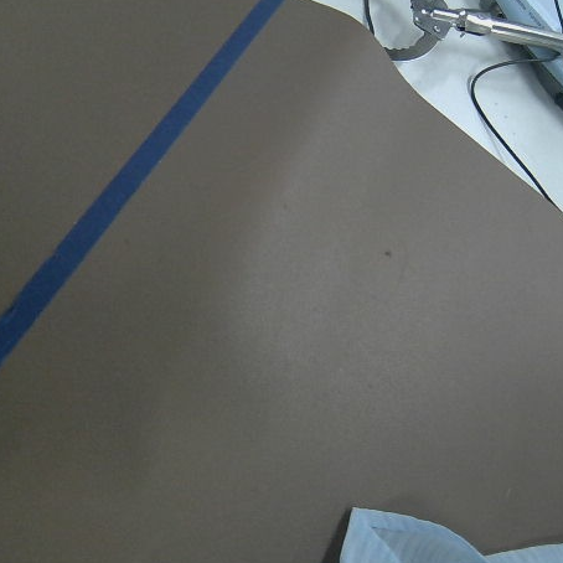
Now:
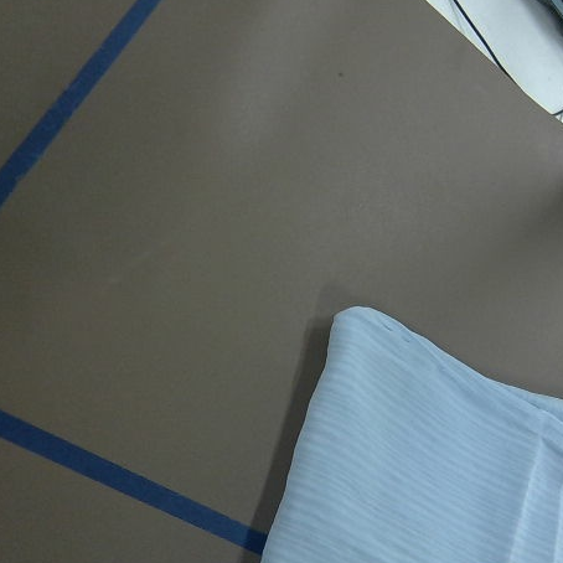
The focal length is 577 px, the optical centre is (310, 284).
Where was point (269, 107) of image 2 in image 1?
[296, 311]
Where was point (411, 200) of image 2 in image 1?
[490, 419]
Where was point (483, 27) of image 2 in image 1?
[525, 158]
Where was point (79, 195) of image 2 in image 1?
[1, 503]
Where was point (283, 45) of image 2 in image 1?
[312, 222]
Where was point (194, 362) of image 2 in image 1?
out of view
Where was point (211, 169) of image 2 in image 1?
[214, 420]
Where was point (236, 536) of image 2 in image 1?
out of view
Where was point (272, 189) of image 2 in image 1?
[303, 437]
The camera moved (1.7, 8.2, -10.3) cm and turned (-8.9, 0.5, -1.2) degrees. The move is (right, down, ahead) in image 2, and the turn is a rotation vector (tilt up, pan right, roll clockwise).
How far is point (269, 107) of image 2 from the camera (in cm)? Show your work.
In image 1: (296, 311)
Lens distortion: small
Corrected for the turn = (296, 311) rotated by (8.9, -0.5, 1.2) degrees = (291, 221)
Parallax in y = 221 - 107 = 114 px
Pixels from centre = 221 - 284 = -63 px
Depth = (focal length * move down - pixels from centre * move ahead) / parallax = (577 * 8.2 - (-63) * (-10.3)) / 114 = (4731.4 - 648.9) / 114 = 4082.5 / 114 = 35.8 cm
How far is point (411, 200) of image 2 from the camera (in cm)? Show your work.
In image 1: (490, 419)
Lens distortion: small
Corrected for the turn = (490, 419) rotated by (8.9, -0.5, 1.2) degrees = (478, 330)
Parallax in y = 330 - 200 = 130 px
Pixels from centre = 330 - 284 = 46 px
Depth = (focal length * move down - pixels from centre * move ahead) / parallax = (577 * 8.2 - 46 * (-10.3)) / 130 = (4731.4 - (-473.8)) / 130 = 5205.2 / 130 = 40.0 cm
